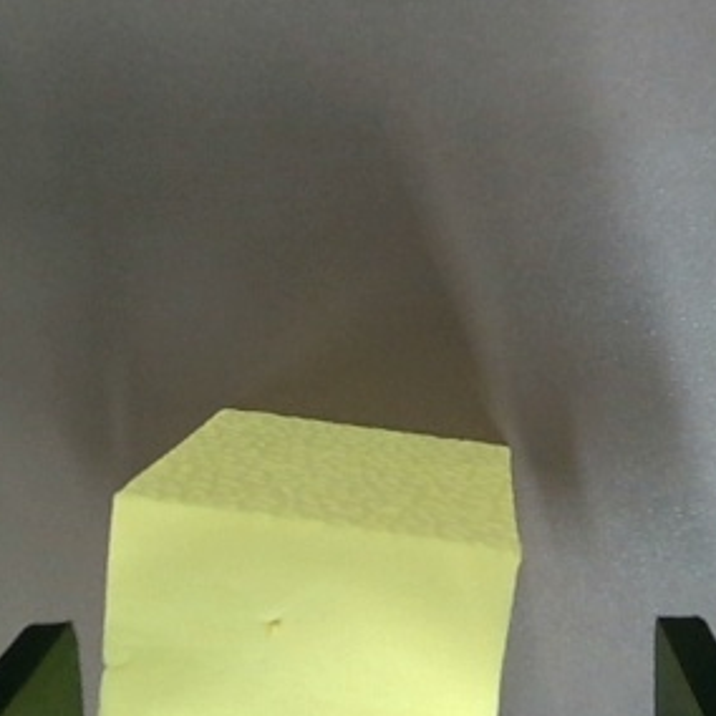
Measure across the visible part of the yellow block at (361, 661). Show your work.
Actual span ≈ 5.6 cm
Opposite edges: (108, 643), (498, 671)
Span in the image = sqrt((498 - 108)^2 + (671 - 643)^2) = 391 px
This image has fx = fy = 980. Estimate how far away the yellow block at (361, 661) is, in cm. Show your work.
Depth = focal length * actual span / span in the image = 980 * 5.6 / 391 = 14.0 cm
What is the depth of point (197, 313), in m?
0.198
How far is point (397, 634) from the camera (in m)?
0.138
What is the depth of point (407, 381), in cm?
19.7
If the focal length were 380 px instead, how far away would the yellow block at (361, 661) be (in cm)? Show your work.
Depth = focal length * actual span / span in the image = 380 * 5.6 / 391 = 5.4 cm
